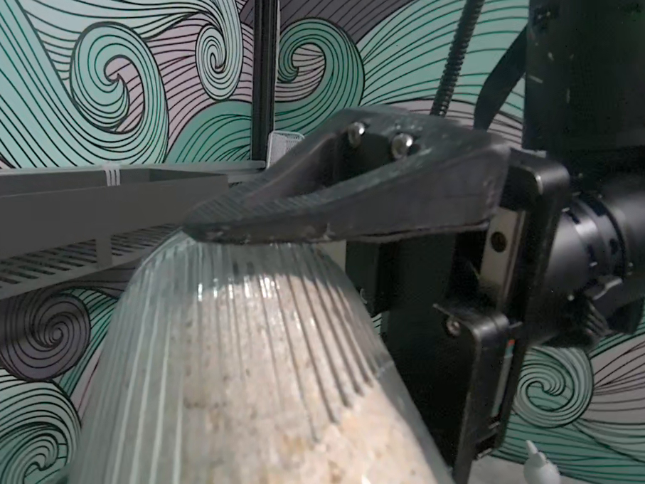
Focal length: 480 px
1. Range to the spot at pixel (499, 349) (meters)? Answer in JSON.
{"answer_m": 0.145}
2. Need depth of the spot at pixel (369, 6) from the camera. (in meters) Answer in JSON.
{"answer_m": 0.800}
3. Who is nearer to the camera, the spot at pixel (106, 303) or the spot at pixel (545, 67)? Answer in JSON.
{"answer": "spot at pixel (545, 67)"}
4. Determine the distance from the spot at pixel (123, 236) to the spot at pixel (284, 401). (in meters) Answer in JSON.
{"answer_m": 0.333}
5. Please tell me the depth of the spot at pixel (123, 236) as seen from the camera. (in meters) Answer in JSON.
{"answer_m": 0.369}
